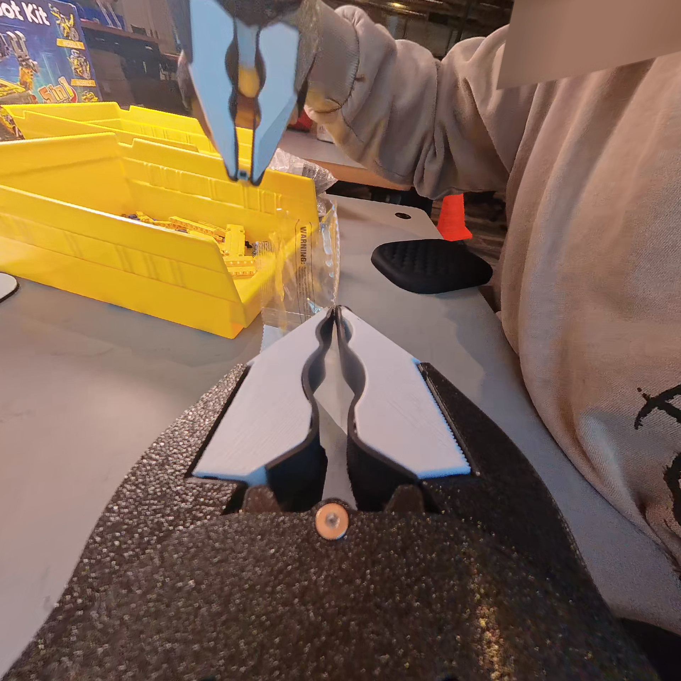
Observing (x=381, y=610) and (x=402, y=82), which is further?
(x=402, y=82)

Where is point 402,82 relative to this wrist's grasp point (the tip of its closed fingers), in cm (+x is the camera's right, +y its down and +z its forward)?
(7.0, -27.5, 16.8)

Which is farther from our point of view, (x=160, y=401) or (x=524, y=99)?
(x=524, y=99)

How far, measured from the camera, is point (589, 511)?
19.8 centimetres

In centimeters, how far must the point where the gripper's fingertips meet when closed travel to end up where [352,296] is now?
21.0

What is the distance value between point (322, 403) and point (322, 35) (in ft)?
1.104

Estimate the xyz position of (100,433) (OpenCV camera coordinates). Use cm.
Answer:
(-15.9, 6.2, 18.9)

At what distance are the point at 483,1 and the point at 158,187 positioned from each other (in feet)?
21.782

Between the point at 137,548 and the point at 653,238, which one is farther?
the point at 653,238

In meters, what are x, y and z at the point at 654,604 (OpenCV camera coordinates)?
(0.179, 0.150, 0.163)

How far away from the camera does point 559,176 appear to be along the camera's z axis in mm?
229

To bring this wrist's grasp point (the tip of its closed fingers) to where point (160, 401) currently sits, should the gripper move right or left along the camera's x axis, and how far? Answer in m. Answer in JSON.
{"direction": "left", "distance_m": 0.134}

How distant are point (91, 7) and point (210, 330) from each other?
360.5 centimetres

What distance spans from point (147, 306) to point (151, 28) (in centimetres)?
429.9

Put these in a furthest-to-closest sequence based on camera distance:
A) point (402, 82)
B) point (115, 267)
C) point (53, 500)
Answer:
point (402, 82), point (115, 267), point (53, 500)

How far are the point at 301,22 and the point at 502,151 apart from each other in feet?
0.842

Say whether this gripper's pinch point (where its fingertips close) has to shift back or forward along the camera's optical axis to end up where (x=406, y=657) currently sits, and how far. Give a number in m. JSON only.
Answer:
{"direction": "back", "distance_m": 0.115}

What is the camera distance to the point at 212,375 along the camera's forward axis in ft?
0.778

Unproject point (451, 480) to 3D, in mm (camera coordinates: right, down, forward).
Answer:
(25, 31, 63)

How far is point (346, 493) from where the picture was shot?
184 mm

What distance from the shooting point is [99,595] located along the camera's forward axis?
4.7 cm

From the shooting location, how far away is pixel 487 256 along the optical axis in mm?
2375

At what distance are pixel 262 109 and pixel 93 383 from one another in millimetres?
228

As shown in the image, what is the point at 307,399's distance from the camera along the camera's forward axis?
83mm

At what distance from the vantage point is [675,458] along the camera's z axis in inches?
6.69

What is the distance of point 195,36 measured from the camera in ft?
0.558

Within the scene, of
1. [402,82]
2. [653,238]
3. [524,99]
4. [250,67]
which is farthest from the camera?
[402,82]
